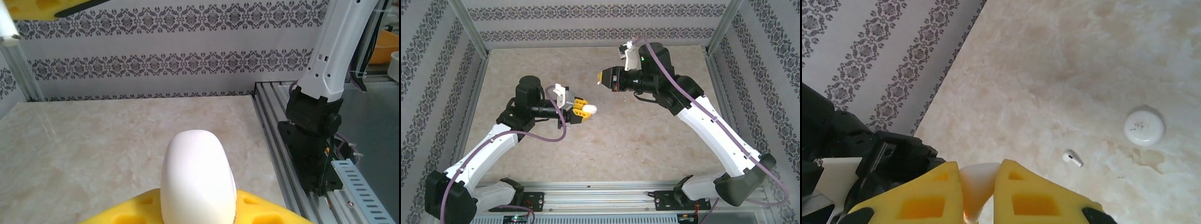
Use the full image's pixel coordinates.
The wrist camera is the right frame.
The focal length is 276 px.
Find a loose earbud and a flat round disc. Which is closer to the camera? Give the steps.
Loose earbud: pixel (1074, 159), depth: about 43.3 cm
Flat round disc: pixel (1144, 125), depth: about 37.5 cm
Comparison: 37.5 < 43.3
Closer to the camera: flat round disc
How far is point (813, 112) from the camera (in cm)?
22.6
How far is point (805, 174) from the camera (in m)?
0.146
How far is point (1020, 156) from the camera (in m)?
0.505
